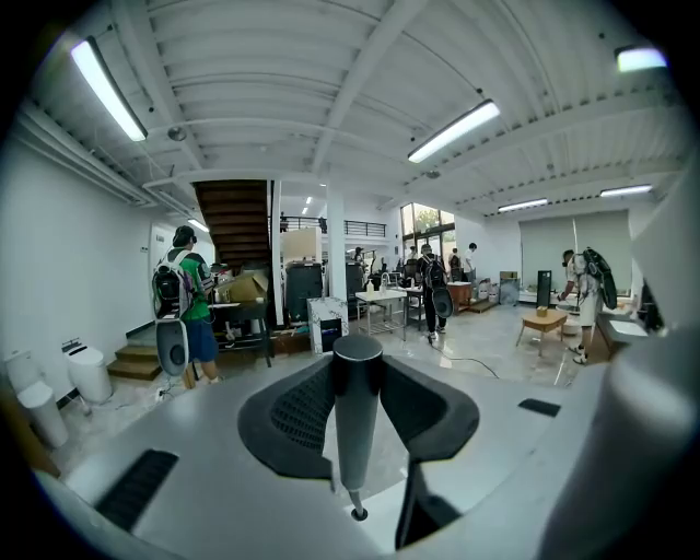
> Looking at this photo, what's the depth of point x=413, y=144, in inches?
Roughly 72 inches.
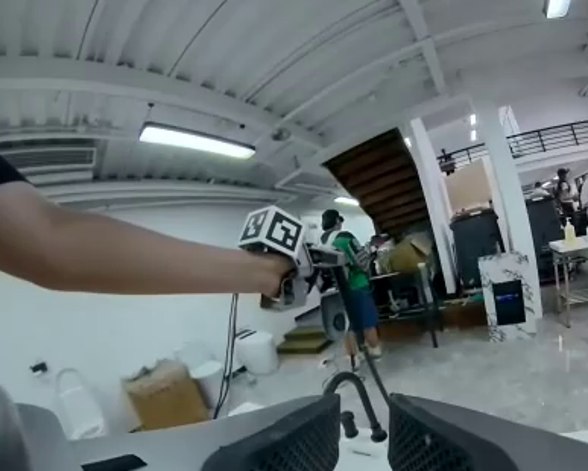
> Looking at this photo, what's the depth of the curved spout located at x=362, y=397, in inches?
Roughly 20 inches.
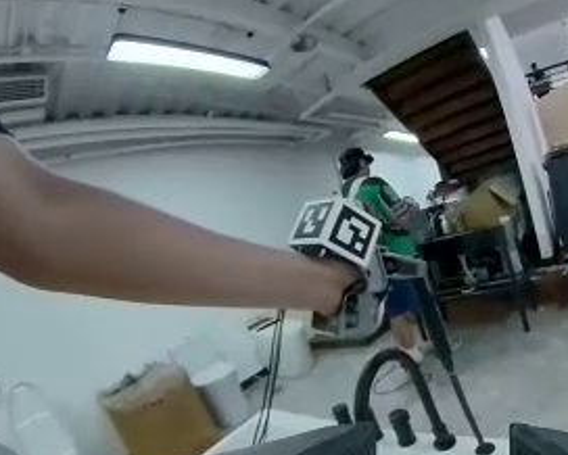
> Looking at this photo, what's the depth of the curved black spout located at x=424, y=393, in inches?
Roughly 21 inches.
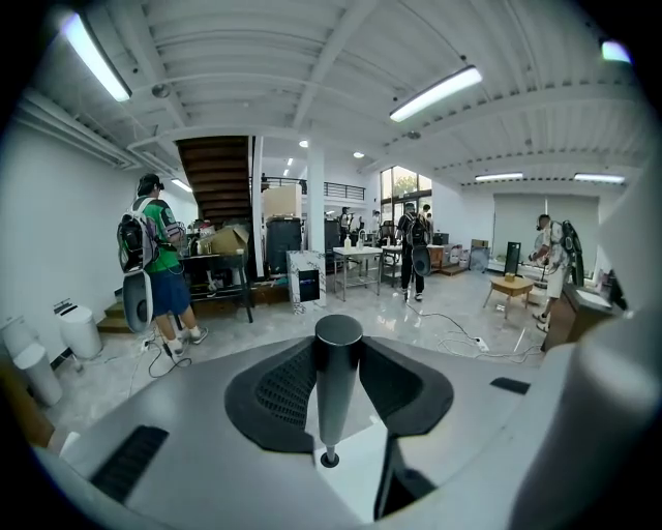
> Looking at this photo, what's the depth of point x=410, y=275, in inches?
Roughly 102 inches.
